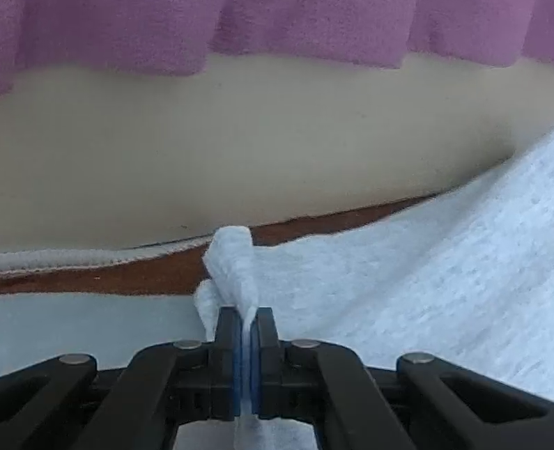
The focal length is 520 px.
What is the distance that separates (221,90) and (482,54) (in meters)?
0.13

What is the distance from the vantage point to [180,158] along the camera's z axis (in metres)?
0.23

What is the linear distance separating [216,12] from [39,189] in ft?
0.35

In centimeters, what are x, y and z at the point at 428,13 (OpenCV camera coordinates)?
(7.1, -9.7, 21.8)

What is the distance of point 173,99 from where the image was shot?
0.20m

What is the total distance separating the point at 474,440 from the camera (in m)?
0.07

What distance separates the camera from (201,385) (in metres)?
0.10

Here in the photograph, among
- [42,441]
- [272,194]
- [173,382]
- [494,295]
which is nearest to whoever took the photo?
[42,441]

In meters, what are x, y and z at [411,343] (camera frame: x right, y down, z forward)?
(0.049, 0.043, 0.181)

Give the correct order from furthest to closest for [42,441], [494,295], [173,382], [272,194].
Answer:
[272,194], [494,295], [173,382], [42,441]

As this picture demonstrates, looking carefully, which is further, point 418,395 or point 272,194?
point 272,194

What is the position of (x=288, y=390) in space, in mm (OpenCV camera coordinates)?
(3, 34, 102)

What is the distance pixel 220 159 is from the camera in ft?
0.77

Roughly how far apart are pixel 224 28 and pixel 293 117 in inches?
2.24

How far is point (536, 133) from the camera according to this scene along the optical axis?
0.30 metres

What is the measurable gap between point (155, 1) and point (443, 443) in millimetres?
167

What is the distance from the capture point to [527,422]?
0.07 meters

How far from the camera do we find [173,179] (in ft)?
0.76

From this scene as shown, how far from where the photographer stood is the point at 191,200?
245mm

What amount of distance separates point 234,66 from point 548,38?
18.1cm

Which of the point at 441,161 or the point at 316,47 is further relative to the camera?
the point at 441,161

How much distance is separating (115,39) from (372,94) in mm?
123

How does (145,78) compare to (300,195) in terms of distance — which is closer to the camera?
(145,78)
